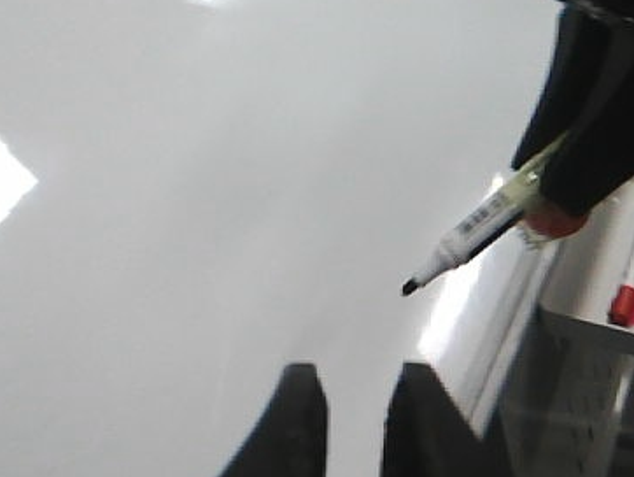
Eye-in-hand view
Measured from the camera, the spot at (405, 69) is 53.4 centimeters away.
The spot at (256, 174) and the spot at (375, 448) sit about 36.6 centimeters from each other.
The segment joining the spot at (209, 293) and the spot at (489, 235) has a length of 14.2 centimeters.
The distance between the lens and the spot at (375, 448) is 9.4 centimeters.
